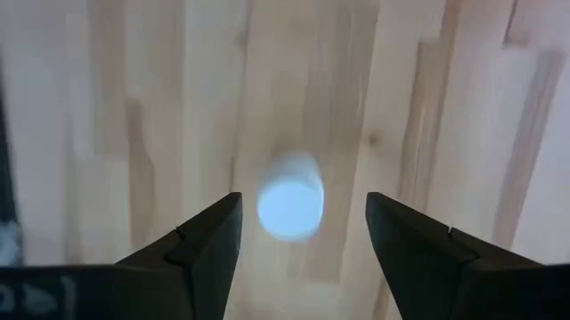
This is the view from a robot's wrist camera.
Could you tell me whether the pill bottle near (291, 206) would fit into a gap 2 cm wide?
no
